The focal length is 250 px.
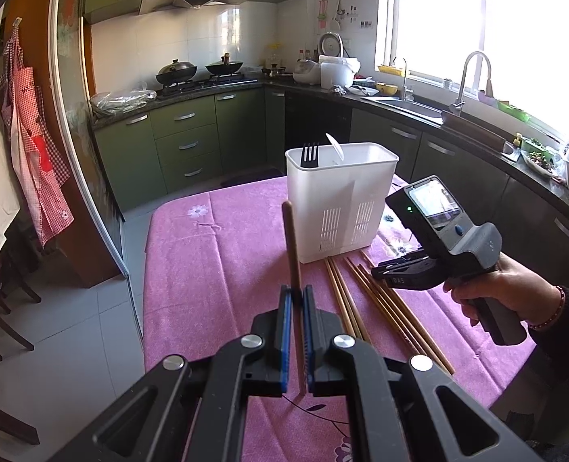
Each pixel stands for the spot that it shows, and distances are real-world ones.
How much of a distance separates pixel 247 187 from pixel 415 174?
0.790m

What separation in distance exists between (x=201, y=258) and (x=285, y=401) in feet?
0.821

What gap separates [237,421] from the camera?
50 millimetres

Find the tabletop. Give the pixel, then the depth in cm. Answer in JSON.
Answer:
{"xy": [201, 259], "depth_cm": 38.1}

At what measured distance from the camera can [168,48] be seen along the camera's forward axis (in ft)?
4.849

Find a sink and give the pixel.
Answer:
(415, 107)

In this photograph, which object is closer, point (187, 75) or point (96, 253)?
point (96, 253)

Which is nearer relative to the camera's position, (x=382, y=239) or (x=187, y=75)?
(x=382, y=239)

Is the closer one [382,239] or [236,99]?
[382,239]

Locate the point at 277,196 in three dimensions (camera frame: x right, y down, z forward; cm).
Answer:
(-1.6, -7.2, 51.6)

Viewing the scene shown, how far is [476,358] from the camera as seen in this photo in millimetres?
224

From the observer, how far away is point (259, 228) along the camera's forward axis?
0.436 meters

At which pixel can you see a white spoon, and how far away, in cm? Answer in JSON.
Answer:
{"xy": [335, 146], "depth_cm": 30.4}

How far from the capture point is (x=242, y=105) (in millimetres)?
1682

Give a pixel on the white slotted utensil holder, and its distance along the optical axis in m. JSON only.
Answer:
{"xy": [340, 202], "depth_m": 0.311}

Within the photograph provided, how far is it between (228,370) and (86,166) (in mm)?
1445

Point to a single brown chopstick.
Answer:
[292, 247]

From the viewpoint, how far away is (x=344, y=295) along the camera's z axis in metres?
0.322

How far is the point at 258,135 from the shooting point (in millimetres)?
1919

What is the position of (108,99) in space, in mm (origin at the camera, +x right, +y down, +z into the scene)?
(-1168, -859, 1155)

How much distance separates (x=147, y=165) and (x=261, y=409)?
5.753 feet

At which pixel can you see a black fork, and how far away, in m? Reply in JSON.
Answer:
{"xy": [310, 156], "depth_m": 0.320}

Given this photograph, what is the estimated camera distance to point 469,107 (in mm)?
986
